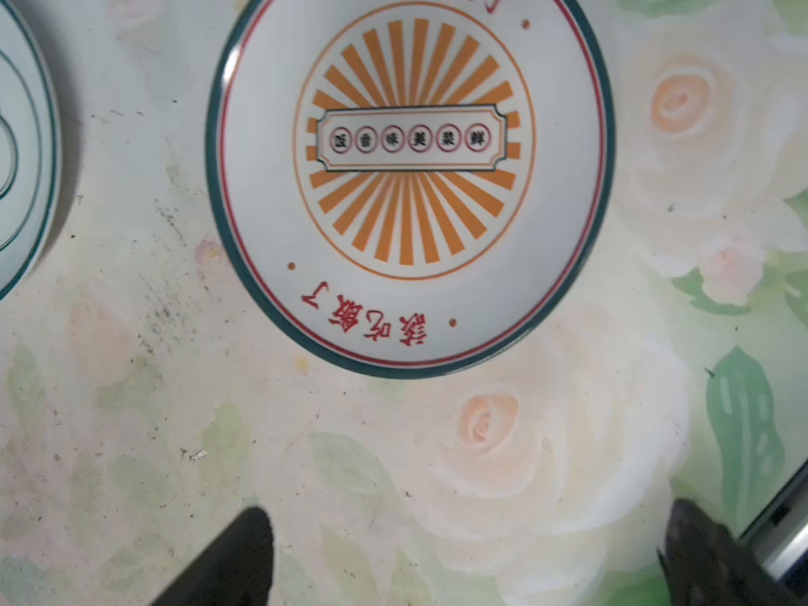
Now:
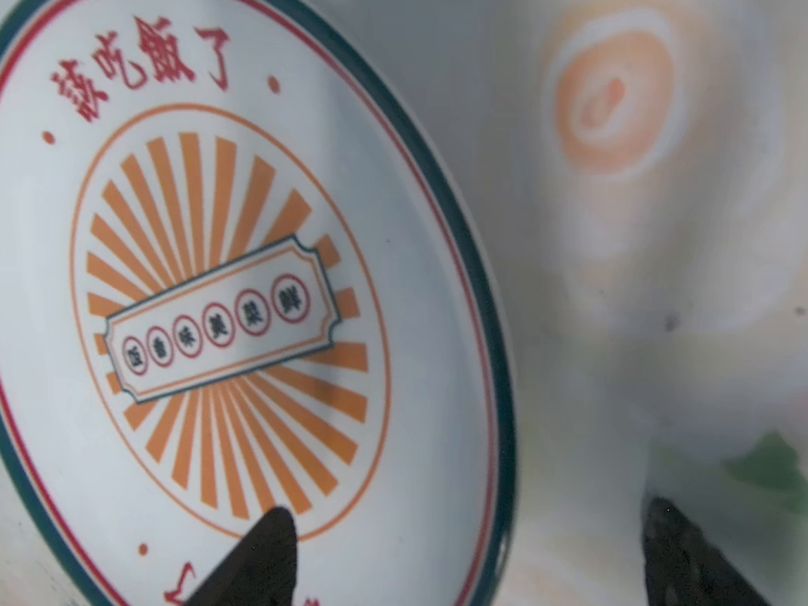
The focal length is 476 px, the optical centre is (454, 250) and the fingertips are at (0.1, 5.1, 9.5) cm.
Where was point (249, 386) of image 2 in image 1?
[426, 179]
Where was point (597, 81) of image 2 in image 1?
[676, 91]
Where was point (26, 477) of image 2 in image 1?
[221, 200]
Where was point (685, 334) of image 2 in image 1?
[674, 215]
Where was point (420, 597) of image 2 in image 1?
[496, 317]
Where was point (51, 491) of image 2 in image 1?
[235, 214]
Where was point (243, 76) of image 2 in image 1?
[507, 12]
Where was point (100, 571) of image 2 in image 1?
[260, 275]
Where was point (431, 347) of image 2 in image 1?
[555, 187]
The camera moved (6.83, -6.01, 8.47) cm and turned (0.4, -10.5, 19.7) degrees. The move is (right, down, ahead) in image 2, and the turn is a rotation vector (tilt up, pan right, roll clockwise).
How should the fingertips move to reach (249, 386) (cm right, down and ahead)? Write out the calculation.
Match in image 1: (426, 179)
Lens distortion: small
Without the rotation = (426, 179) rotated by (-0.4, 10.5, -19.7) degrees = (490, 181)
Shift in x = 490 - 249 = 241 px
Pixels from centre = 490 - 454 = 36 px
Depth = (focal length * move right - pixels from centre * move ahead) / shift = (476 * 6.83 - 36 * 8.47) / 241 = (3251.08 - 304.92) / 241 = 2946.16 / 241 = 12.2 cm
Right of the camera: about -5.3 cm
Down from the camera: about 3.2 cm
From the fingertips = (right, down, depth) - fingertips = (-5.3, 3.2, 12.2) - (0.1, 5.1, 9.5) = (-5.4, -1.9, 2.7) cm
Between the fingers? no
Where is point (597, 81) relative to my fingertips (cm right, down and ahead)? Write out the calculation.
Match in image 1: (676, 91)
Lens distortion: small
Without the rotation = (676, 91) rotated by (-0.4, 10.5, -19.7) degrees = (714, -8)
Shift in x = 714 - 597 = 117 px
Pixels from centre = 714 - 454 = 260 px
Depth = (focal length * move right - pixels from centre * move ahead) / shift = (476 * 6.83 - 260 * 8.47) / 117 = (3251.08 - 2202.2) / 117 = 1048.88 / 117 = 9.0 cm
Right of the camera: about 2.7 cm
Down from the camera: about -3.0 cm
From the fingertips = (right, down, depth) - fingertips = (2.7, -3.0, 9.0) - (0.1, 5.1, 9.5) = (2.6, -8.1, -0.5) cm
Between the fingers? no
